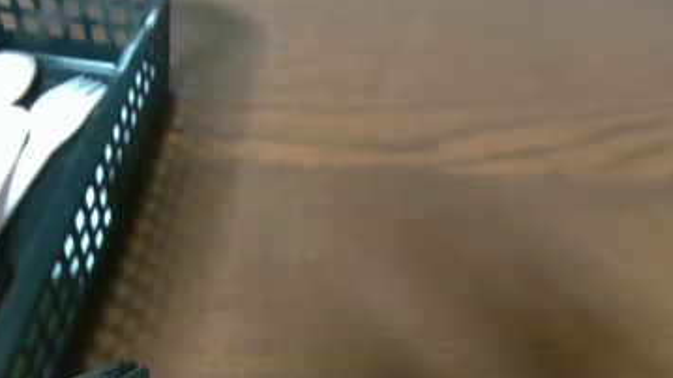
**Tell me the distance between the camera and the surface at (600, 111).**
Around 14.7 in.

**what is distance between the surface at (209, 36) and the surface at (595, 358)**
Around 12.3 in.

**How far off is the surface at (595, 358) from whoever took this picture?**
I'd estimate 10.5 in.

**Quick one: the surface at (314, 330) nearer the lens than the surface at (600, 139)? (yes/no)**
Yes.

**At what distance from the camera does the surface at (29, 47) appear?**
Depth: 15.3 in.

**How far into the scene is the surface at (390, 137), counting from the camera?**
Roughly 14.1 in.

**How far off is the surface at (209, 36) from whoever took this picture?**
Approximately 16.6 in.

